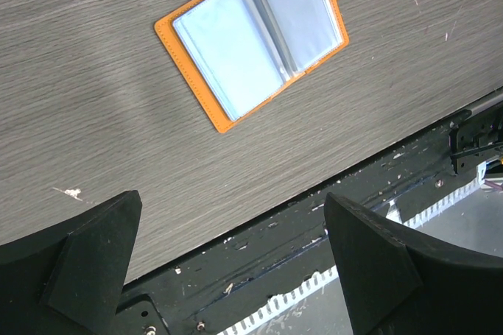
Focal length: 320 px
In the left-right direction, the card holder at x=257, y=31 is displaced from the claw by 21 mm right.
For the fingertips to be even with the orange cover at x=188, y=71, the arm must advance 139 mm.
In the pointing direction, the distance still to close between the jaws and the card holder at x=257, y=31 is 172 mm.
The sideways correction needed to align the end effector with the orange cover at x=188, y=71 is 36 mm left.
